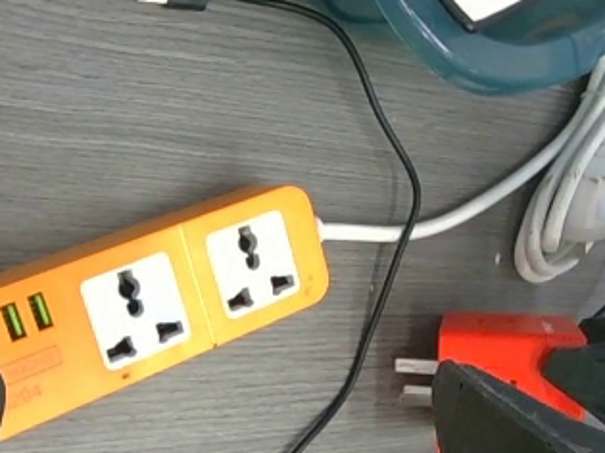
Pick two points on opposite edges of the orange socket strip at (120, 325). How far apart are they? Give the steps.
Real size ≈ 5.1 cm
Edges: (91, 243), (139, 379)
Apparent size = sqrt((139 - 91)^2 + (379 - 243)^2) = 144 px
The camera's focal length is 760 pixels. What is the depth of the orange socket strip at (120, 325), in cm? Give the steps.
Distance from the camera = focal length * real size / apparent size = 760 * 5.1 / 144 = 26.9 cm
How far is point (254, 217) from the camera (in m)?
0.284
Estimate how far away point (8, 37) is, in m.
0.268
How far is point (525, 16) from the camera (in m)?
0.271
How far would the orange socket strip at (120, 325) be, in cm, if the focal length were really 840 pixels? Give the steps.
Distance from the camera = focal length * real size / apparent size = 840 * 5.1 / 144 = 29.8 cm
